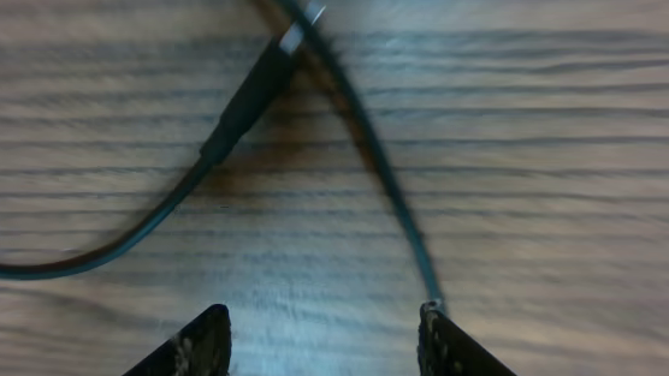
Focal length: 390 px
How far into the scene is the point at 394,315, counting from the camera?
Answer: 13.4 cm.
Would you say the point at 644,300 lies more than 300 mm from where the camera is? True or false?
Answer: False.
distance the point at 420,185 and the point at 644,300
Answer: 9.4 cm.
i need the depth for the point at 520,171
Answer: 12.4 cm.
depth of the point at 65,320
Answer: 12.8 cm.
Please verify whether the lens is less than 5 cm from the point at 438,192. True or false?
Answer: False.
